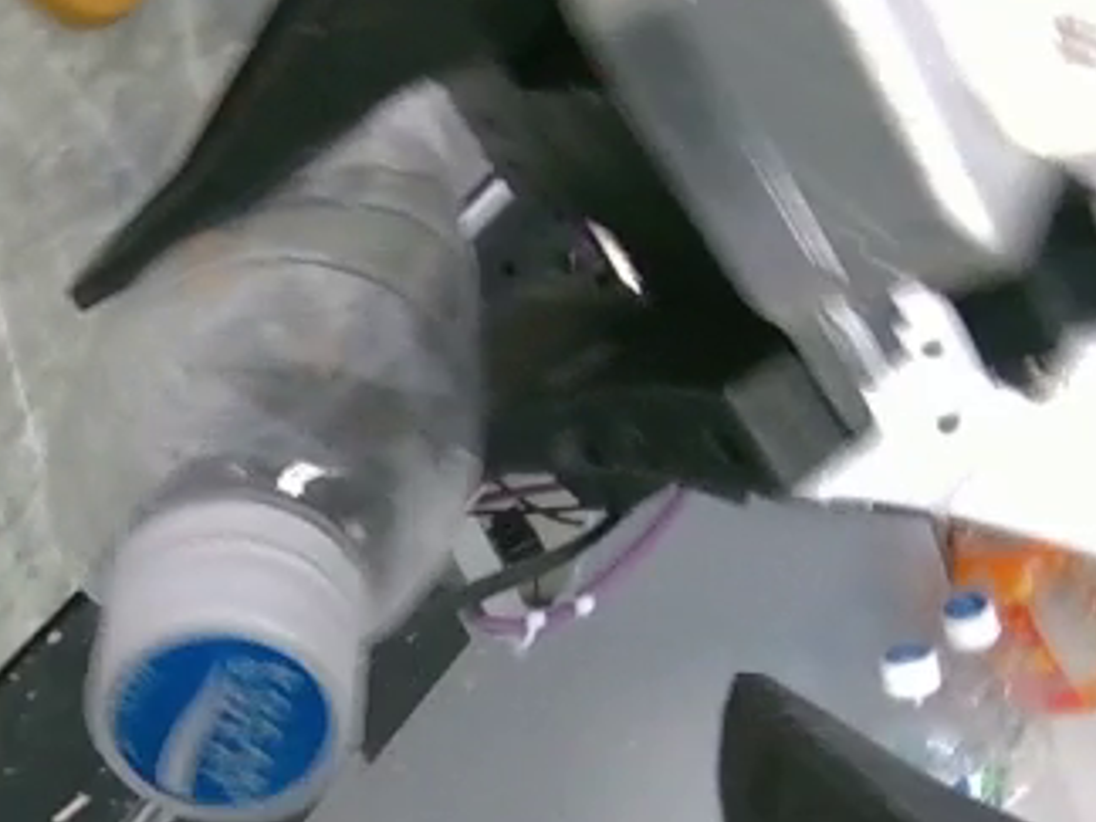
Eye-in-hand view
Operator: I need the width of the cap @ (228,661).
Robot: Looks like 2.9 cm.
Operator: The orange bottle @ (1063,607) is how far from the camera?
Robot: 80.4 cm or so.
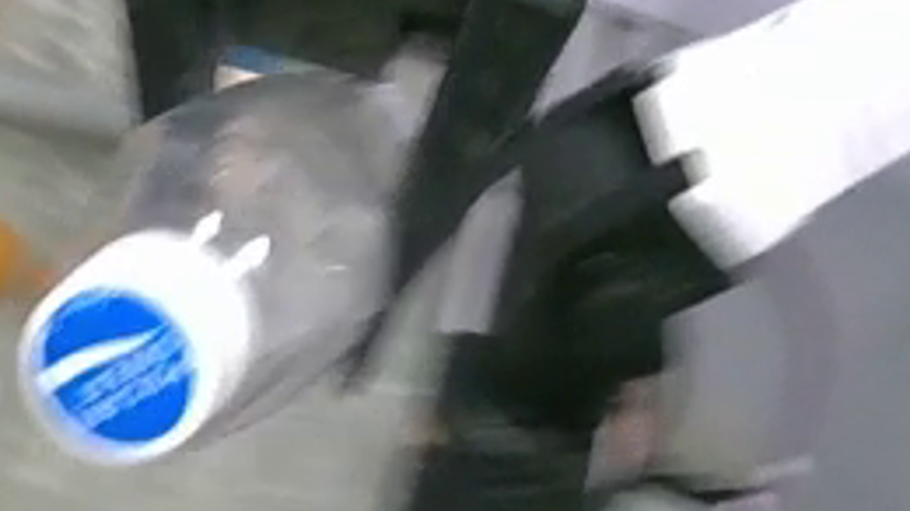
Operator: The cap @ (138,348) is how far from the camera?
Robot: 19.6 cm or so.
